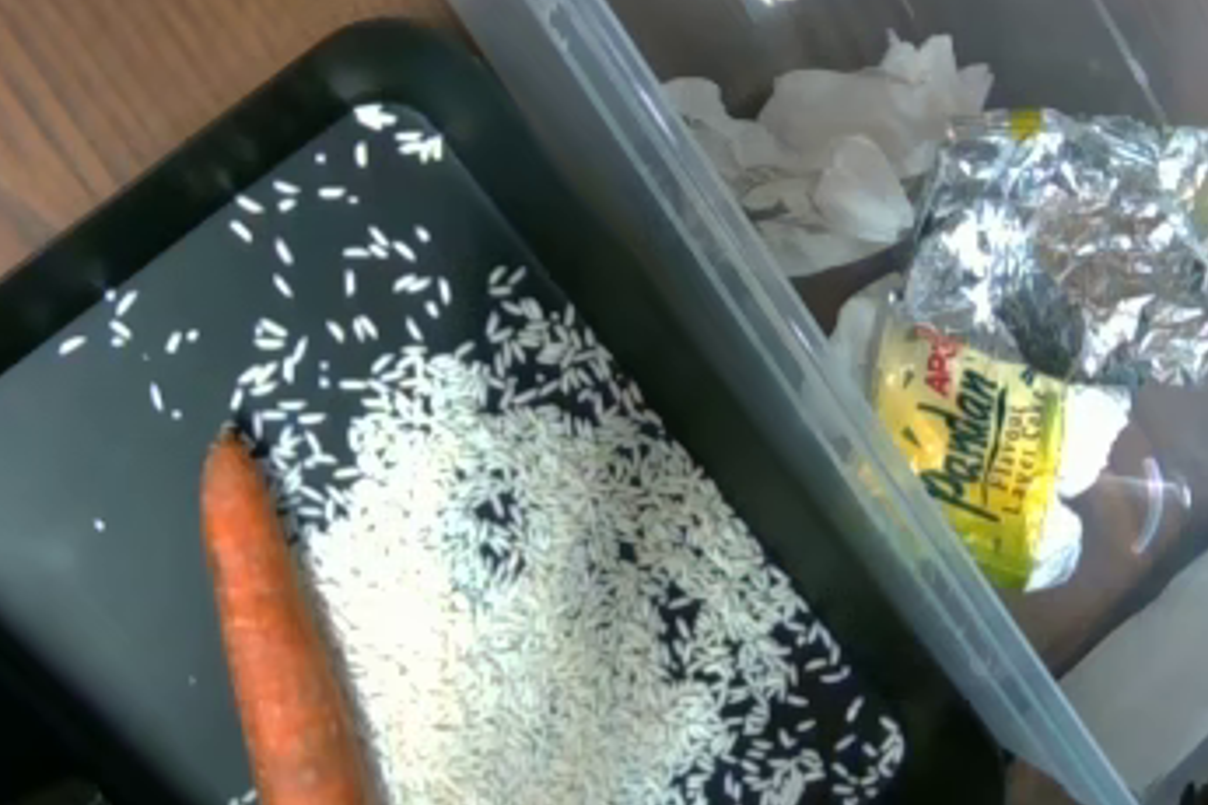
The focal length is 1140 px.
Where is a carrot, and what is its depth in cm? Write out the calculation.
Position in the image: (295, 712)
Edges: (239, 704), (342, 682)
Apparent size = √((342 − 239)² + (704 − 682)²) = 105 px
Actual size ≈ 2.4 cm
Distance = focal length × actual size ÷ apparent size = 1140 × 2.4 ÷ 105 = 26.1 cm
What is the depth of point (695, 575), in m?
0.323
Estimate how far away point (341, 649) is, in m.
0.294
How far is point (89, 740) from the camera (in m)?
0.280
